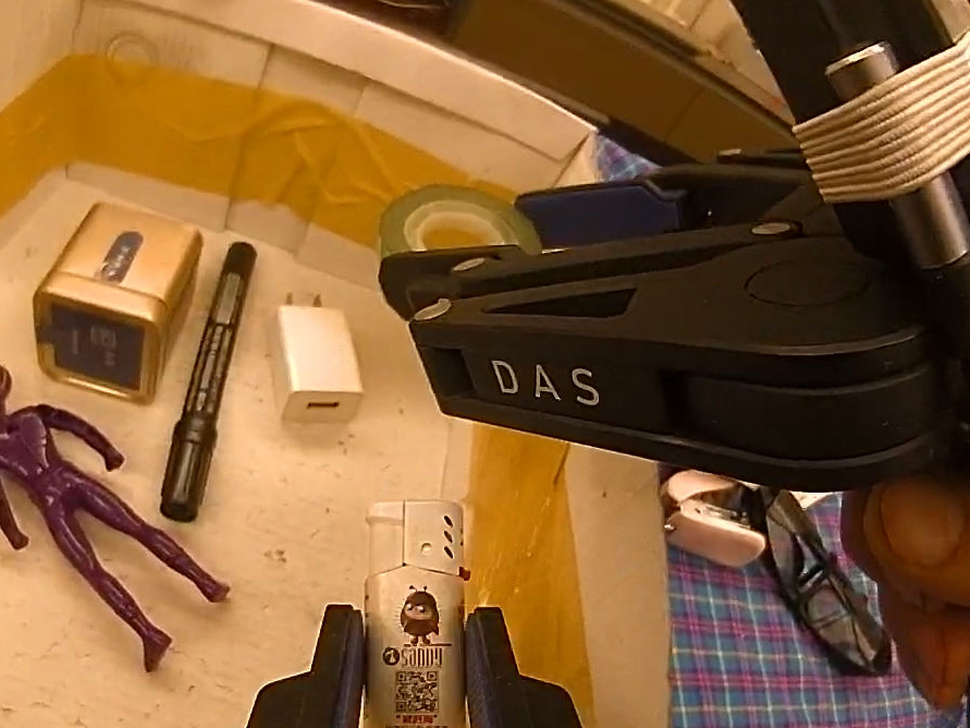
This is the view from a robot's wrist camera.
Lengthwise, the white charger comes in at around 48 millimetres.
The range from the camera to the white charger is 246 millimetres.
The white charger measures 32 millimetres across.
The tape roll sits 189 millimetres from the camera.
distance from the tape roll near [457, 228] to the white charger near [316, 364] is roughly 82 millimetres
